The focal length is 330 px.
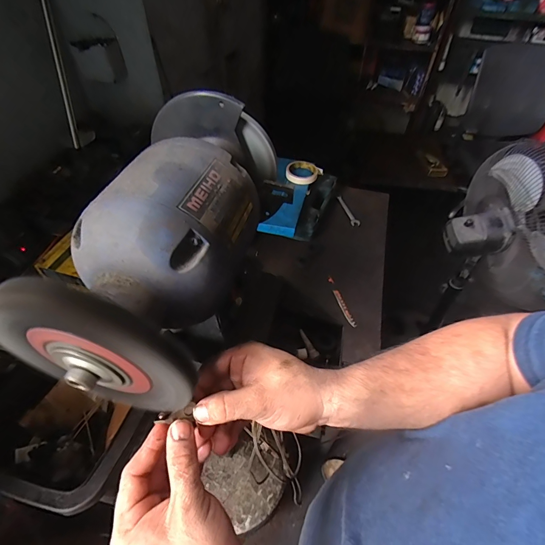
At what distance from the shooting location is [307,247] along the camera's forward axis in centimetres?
87.5

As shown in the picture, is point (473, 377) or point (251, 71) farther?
point (251, 71)

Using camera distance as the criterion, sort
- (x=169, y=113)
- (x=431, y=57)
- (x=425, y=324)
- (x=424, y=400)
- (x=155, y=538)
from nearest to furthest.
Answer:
(x=155, y=538)
(x=424, y=400)
(x=169, y=113)
(x=425, y=324)
(x=431, y=57)

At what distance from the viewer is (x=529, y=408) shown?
0.22 m

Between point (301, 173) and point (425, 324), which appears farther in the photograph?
point (425, 324)

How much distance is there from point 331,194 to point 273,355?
80.7 centimetres

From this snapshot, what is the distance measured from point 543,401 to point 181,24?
133.9 cm

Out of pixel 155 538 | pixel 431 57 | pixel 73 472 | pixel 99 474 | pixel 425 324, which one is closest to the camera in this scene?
pixel 155 538

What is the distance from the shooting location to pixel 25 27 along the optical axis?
0.93m

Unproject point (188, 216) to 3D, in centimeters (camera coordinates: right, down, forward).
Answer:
(-6.5, -4.3, 25.3)

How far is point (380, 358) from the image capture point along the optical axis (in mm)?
308

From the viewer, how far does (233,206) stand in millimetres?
294

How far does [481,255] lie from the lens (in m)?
1.04

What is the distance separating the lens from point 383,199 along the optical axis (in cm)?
105.3

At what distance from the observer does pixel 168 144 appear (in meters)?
0.30

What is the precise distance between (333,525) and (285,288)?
269 millimetres

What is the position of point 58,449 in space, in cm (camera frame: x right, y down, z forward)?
(-60.7, 50.1, 92.8)

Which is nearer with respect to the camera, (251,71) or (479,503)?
(479,503)

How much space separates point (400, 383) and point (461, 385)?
0.206ft

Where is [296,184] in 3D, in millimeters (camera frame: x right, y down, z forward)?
(70, -254, 940)

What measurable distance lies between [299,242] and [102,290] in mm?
677

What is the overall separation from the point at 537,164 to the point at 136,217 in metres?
1.01

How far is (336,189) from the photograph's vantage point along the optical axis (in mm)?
1063
